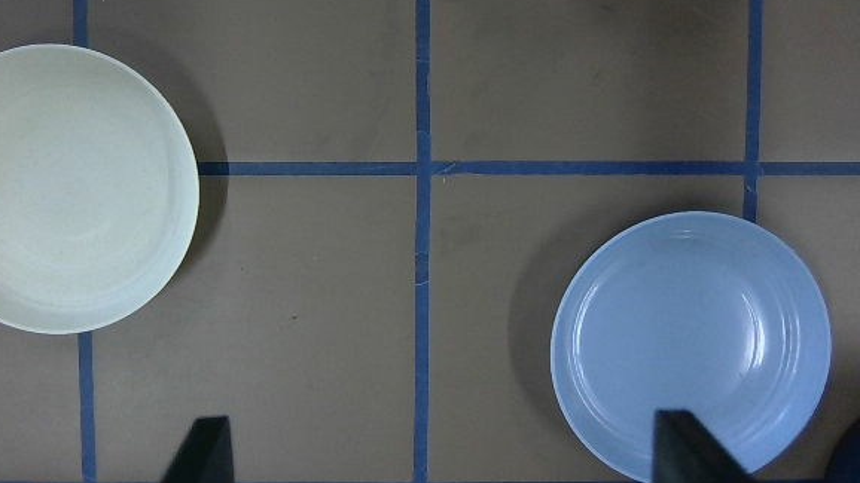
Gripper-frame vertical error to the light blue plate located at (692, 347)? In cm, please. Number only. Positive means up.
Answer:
-10.4
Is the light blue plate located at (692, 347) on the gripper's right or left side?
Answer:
right
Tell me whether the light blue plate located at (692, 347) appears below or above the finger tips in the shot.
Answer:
above
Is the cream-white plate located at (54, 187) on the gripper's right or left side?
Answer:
left
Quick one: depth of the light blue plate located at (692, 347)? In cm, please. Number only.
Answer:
51.0
